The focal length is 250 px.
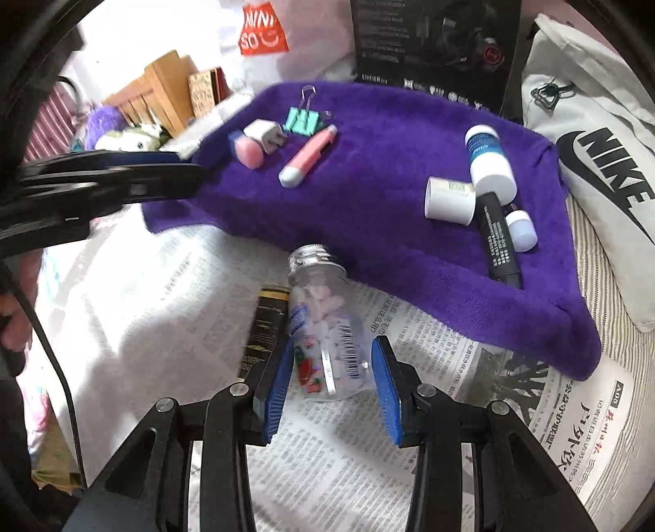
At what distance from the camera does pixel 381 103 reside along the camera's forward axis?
8.87 inches

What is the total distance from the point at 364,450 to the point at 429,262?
0.347ft

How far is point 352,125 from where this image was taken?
231 millimetres

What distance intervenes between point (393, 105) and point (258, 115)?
0.508ft

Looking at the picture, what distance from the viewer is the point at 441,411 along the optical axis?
6.4cm

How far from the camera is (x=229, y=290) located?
6.55 inches

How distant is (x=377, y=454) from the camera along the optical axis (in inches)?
4.38

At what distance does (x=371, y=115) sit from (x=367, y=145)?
62 mm

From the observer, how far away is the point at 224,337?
0.496 ft

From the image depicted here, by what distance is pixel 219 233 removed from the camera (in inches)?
7.55

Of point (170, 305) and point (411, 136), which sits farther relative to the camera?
point (411, 136)

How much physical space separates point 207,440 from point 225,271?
0.140 metres

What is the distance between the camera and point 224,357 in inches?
5.70

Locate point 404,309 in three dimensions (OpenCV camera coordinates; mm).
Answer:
(43, 18, 146)

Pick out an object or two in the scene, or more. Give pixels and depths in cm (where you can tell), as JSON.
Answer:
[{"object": "purple towel", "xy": [389, 164], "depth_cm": 19.7}, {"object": "clear bottle", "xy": [324, 327]}]

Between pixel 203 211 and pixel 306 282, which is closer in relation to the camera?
pixel 306 282

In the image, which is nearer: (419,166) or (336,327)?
(336,327)

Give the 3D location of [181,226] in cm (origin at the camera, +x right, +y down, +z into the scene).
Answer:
(-14.2, -4.9, 20.2)
